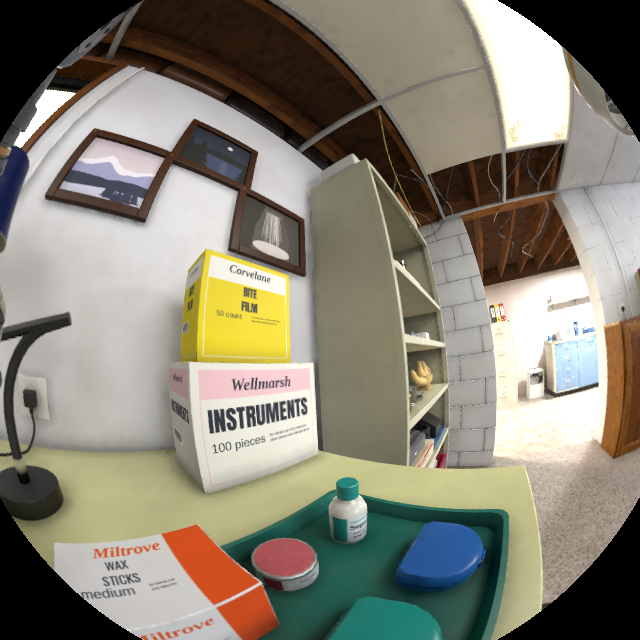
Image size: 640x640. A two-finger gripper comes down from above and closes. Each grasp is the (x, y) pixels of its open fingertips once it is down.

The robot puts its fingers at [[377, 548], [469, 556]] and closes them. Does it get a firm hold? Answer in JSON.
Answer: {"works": false, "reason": "finger_hits_object"}

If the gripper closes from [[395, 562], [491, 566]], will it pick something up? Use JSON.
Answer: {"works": true}

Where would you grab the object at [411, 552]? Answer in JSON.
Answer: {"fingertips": [[398, 556], [493, 562]]}

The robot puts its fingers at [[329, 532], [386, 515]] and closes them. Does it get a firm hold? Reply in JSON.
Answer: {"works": false, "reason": "misses"}

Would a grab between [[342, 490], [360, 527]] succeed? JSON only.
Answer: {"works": true}

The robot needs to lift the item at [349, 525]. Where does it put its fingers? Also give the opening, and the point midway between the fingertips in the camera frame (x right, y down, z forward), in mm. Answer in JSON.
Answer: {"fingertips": [[320, 510], [373, 500]], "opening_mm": 55, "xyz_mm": [27, 184, 162]}

